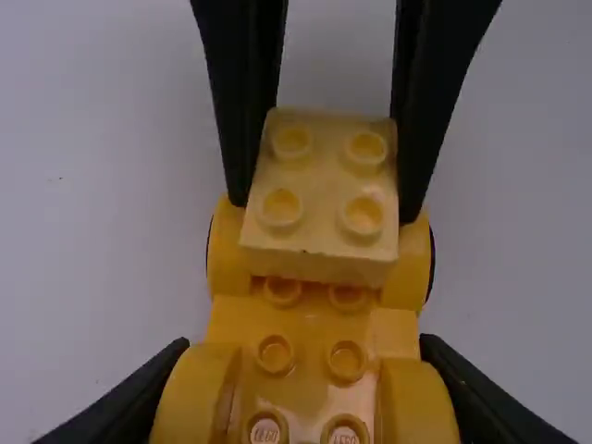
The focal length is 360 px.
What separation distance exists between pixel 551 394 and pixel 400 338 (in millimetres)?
52

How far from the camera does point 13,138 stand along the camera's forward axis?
14.5cm

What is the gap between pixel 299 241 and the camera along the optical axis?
0.236 ft

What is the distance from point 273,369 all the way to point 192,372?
0.017 m

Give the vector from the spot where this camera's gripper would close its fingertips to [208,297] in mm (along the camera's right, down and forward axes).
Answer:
(-30, -12, 16)

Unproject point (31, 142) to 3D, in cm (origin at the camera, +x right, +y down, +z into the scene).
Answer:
(-11.0, -3.3, 14.4)

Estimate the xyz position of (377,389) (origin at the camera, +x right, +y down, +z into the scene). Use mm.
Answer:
(16, 36, 78)

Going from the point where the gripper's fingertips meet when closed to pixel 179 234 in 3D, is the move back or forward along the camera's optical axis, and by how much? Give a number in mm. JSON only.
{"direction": "forward", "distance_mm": 28}

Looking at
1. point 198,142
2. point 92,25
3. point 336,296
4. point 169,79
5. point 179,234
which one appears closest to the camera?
point 336,296

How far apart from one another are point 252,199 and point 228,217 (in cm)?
1.5

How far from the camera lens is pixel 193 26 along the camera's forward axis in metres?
0.197

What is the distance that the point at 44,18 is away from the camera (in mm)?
196

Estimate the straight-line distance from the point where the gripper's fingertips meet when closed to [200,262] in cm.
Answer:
4.6

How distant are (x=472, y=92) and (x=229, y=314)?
0.157m

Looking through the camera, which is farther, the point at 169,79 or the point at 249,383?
the point at 169,79

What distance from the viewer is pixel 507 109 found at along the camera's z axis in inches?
6.58

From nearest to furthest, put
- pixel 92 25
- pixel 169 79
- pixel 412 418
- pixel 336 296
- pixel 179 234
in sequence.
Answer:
1. pixel 412 418
2. pixel 336 296
3. pixel 179 234
4. pixel 169 79
5. pixel 92 25

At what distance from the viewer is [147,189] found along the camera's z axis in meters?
0.133

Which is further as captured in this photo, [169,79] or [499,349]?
[169,79]

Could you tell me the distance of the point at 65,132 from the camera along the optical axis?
148 millimetres

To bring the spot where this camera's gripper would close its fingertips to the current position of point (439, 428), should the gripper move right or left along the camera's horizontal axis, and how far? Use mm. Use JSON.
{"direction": "right", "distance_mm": 22}

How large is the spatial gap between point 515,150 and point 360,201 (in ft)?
0.371

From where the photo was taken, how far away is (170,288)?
0.111 metres

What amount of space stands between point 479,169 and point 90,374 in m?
0.151

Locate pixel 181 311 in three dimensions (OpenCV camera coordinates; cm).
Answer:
(-3.6, 2.6, 10.8)

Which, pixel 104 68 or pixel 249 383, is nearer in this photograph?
pixel 249 383

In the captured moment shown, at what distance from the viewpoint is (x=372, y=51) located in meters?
0.190
